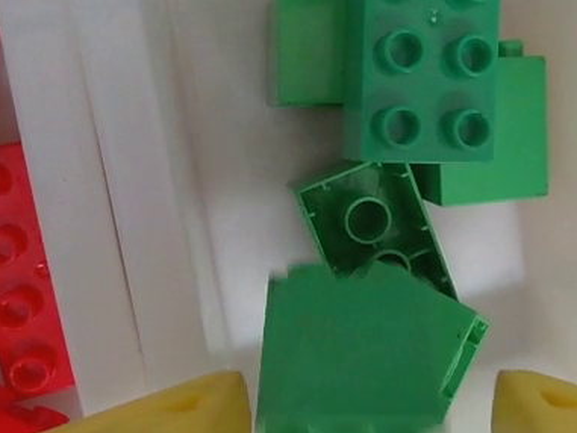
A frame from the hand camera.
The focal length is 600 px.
How far back from the lens is the long eight-stud brick at pixel (424, 8)?
=> 4.8 inches
how far between point (461, 185) and the long eight-stud brick at pixel (424, 8)
=> 2.0 inches
Find which of point (280, 141) and point (176, 418) lies farther from the camera.
=> point (280, 141)
In this photo, does point (461, 185) lie less than 3.4 inches from the point the shot was taken from? Reply YES or NO.
=> NO
